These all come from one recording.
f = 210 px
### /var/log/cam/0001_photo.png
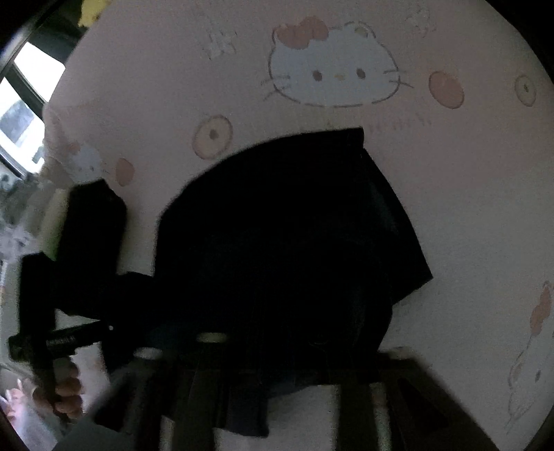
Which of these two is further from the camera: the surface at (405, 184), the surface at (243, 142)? Between the surface at (405, 184) and the surface at (243, 142), the greater distance from the camera belongs to the surface at (243, 142).
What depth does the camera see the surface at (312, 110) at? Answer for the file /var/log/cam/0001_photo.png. The camera is separated from the surface at (312, 110) by 22.4 cm.
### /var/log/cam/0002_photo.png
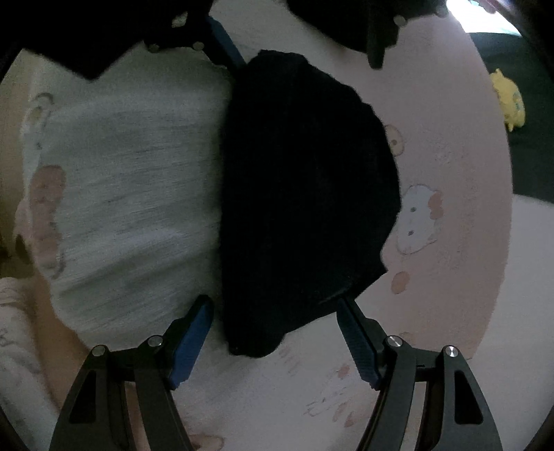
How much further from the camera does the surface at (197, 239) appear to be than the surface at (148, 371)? Along the optical axis, the surface at (197, 239) is offset behind the surface at (148, 371) by 5.9 cm.
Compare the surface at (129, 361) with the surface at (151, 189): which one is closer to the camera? Between the surface at (129, 361) and the surface at (151, 189), the lens is nearest to the surface at (129, 361).
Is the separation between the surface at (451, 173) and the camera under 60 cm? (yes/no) yes
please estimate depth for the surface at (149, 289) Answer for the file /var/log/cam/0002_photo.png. The camera is separated from the surface at (149, 289) by 9.3 cm.
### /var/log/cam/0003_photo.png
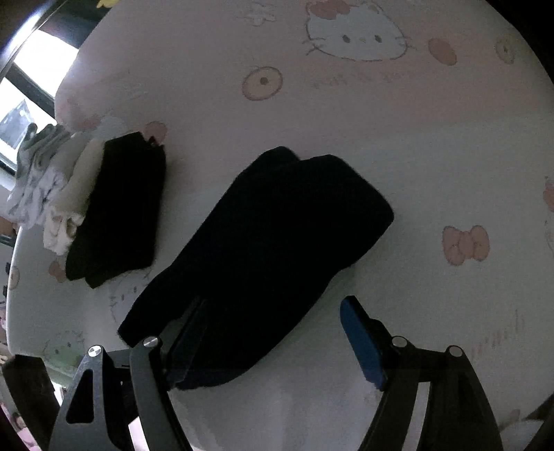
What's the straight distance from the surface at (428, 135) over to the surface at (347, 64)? The surface at (428, 135) and the surface at (347, 64) are 17.1 cm apart.
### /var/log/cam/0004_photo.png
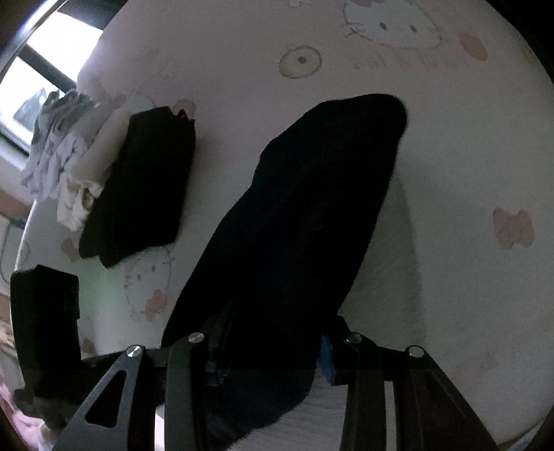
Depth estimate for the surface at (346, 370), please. The estimated depth of the surface at (346, 370) from the camera is 6.4 cm.
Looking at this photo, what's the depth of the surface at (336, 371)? The photo places the surface at (336, 371) at a depth of 6.5 cm.
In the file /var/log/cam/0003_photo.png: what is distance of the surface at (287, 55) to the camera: The camera sees the surface at (287, 55) at a depth of 23.3 cm.
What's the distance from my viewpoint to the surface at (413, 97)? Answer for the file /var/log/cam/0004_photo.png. The distance from the camera to the surface at (413, 97) comes out to 16.2 cm.
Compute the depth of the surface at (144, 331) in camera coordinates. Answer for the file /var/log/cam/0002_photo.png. The surface at (144, 331) is at a depth of 8.9 cm.
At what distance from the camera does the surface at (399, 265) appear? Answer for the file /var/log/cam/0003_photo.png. From the lens, the surface at (399, 265) is about 15.1 cm away.
